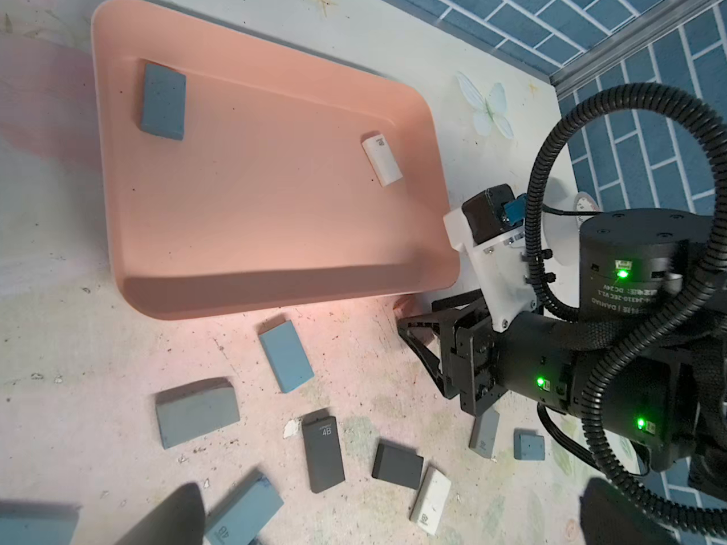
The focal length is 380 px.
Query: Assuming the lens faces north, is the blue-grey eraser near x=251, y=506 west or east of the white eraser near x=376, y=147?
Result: West
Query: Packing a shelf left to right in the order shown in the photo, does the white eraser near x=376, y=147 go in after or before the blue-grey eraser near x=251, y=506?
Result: After
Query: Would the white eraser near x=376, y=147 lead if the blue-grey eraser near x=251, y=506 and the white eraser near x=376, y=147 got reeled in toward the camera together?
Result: No
